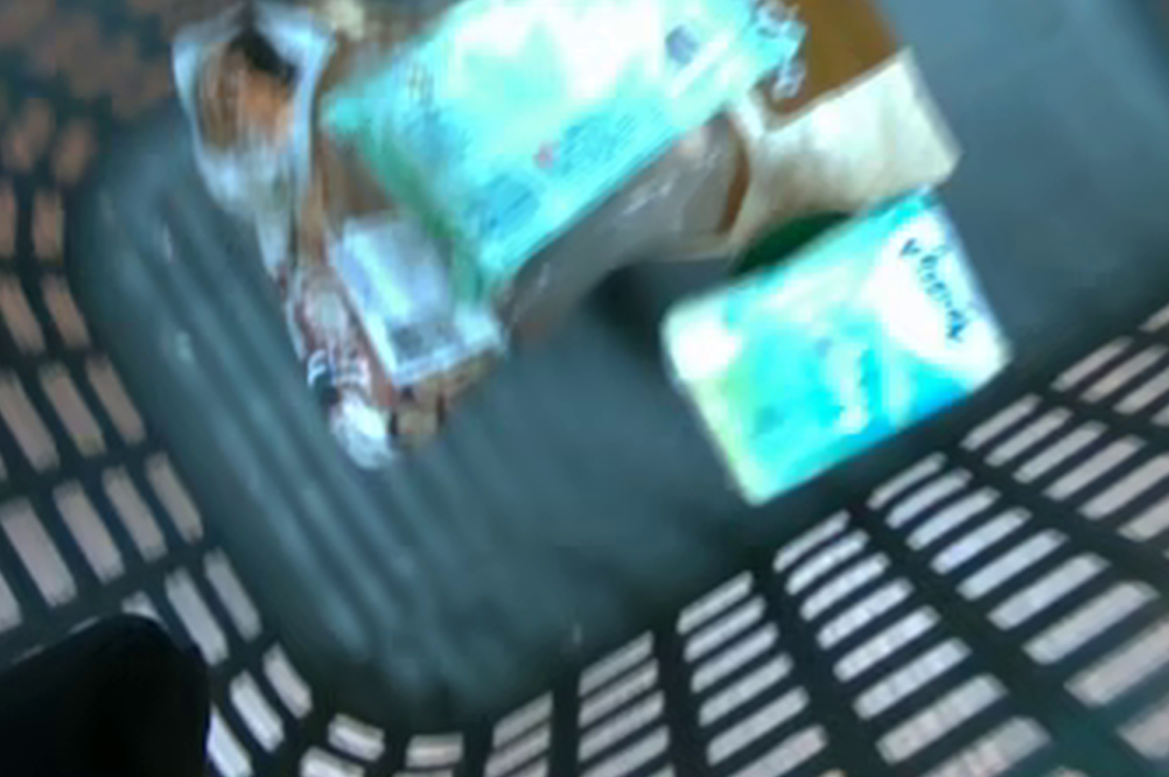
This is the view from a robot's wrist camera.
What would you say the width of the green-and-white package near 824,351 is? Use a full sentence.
The true width of the green-and-white package near 824,351 is 51 millimeters.
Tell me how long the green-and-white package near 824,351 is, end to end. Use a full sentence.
The longest visible dimension of the green-and-white package near 824,351 is 76 millimeters.
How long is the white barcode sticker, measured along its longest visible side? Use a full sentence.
The physical length of the white barcode sticker comes to roughly 52 millimeters.
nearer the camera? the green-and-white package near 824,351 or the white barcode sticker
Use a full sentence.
Comparing the green-and-white package near 824,351 and the white barcode sticker, the smaller distance from the camera belongs to the green-and-white package.
